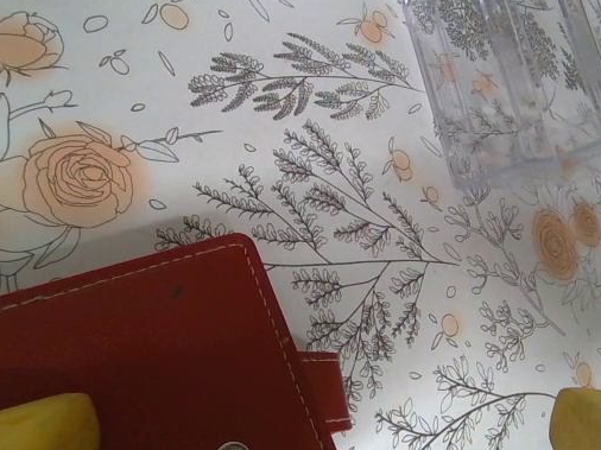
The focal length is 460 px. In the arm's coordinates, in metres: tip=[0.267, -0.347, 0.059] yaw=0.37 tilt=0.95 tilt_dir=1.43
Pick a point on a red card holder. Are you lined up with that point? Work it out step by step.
Red card holder: at (175, 340)
Going straight down, the gripper lands at: (273, 411)
Offset right in the image ≈ -0.024 m
Offset up in the image ≈ 0.016 m
Image right, in the arm's axes = (cos(yaw), sin(yaw)) = (cos(0.37), sin(0.37)) = (0.932, 0.362)
Image up, in the arm's axes = (-sin(yaw), cos(yaw)) = (-0.362, 0.932)
Move = offset right × image right + offset up × image up = -0.024 × (0.932, 0.362) + 0.016 × (-0.362, 0.932) = (-0.028, 0.006) m
Target = tip + move = (0.267, -0.347) + (-0.028, 0.006) = (0.239, -0.341) m
Length of the move = √((-0.028)² + 0.006²) = 0.029 m
Lined up (within 0.02 m)? 0.029 ≥ 0.02, so no
